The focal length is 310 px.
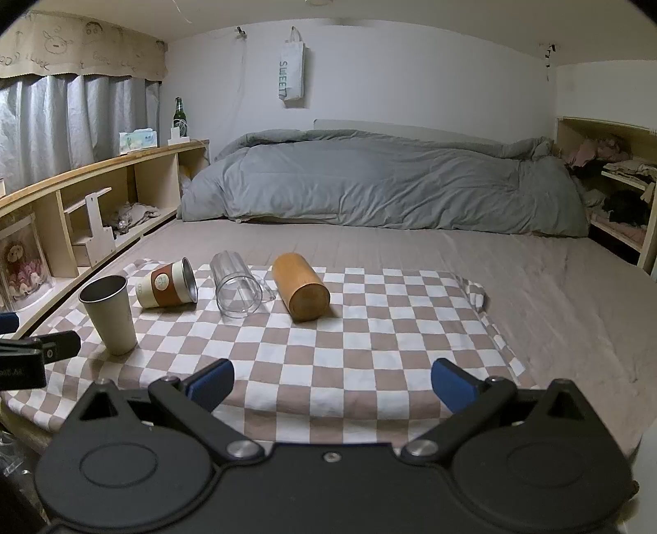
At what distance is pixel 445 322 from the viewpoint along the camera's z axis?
1.574 ft

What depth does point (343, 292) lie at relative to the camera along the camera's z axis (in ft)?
1.833

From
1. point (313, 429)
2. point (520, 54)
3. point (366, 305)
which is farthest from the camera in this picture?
point (520, 54)

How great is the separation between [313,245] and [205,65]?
3.968ft

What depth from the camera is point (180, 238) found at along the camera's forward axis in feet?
3.155

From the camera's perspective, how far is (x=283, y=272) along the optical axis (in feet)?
1.655

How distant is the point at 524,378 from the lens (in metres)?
0.426

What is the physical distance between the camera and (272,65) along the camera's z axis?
1.211 meters

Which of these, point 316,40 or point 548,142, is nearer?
point 316,40

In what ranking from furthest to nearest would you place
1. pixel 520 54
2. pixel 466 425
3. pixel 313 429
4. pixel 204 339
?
pixel 520 54, pixel 204 339, pixel 313 429, pixel 466 425

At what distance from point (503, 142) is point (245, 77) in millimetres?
1403

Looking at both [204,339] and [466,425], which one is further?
[204,339]

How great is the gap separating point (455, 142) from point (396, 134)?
0.296m

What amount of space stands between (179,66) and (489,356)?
184.8 centimetres

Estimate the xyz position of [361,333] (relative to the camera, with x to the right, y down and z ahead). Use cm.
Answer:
(3.8, 7.4, 45.4)

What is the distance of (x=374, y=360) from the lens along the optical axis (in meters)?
0.404

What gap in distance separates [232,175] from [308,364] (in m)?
0.989

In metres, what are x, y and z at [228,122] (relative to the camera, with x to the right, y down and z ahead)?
(-0.554, -0.836, 1.349)

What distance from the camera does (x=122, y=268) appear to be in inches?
28.37

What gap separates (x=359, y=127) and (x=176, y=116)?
965 mm

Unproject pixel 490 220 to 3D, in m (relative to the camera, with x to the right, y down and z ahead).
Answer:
(0.644, -0.264, 1.138)

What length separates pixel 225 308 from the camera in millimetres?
500

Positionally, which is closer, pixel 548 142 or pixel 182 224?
pixel 182 224
